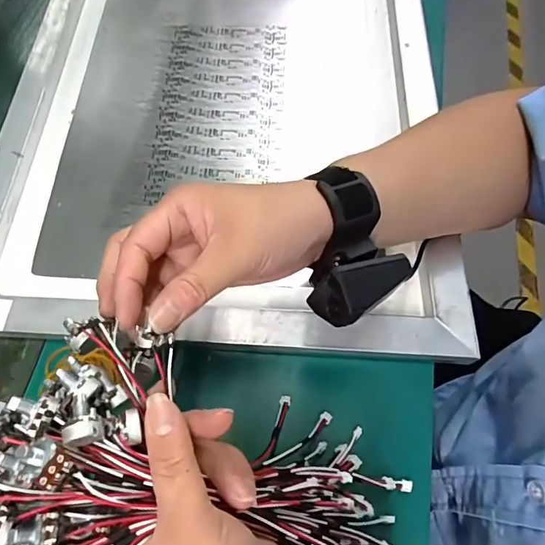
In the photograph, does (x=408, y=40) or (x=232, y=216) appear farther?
(x=408, y=40)

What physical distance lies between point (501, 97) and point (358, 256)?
0.193 m

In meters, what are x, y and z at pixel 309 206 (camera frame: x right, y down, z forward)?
(0.019, -0.037, 0.248)

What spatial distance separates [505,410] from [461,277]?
4.04 inches

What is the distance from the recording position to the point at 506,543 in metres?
0.243

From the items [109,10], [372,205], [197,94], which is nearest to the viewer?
[372,205]

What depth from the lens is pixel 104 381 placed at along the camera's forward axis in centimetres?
20.4

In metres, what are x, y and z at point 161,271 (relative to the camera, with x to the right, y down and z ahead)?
(-0.068, -0.001, 0.258)

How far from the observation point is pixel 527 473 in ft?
0.805

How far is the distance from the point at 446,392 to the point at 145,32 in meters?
0.527

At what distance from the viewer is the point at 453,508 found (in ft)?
1.060

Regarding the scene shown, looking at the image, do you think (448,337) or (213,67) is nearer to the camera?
(448,337)

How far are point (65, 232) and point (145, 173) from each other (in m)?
0.093

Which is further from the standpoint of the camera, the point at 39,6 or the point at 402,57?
the point at 39,6

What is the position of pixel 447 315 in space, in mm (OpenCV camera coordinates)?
(130, 33, 341)

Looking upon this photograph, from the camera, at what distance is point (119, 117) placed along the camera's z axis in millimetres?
446

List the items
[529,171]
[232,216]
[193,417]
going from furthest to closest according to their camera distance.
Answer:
[529,171] → [232,216] → [193,417]

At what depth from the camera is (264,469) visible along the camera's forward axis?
24.7 cm

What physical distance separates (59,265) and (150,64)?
0.250m

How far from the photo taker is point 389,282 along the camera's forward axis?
27.7 centimetres

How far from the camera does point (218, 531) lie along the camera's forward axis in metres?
0.182

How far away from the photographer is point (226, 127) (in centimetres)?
43.7

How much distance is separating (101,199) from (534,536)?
390mm
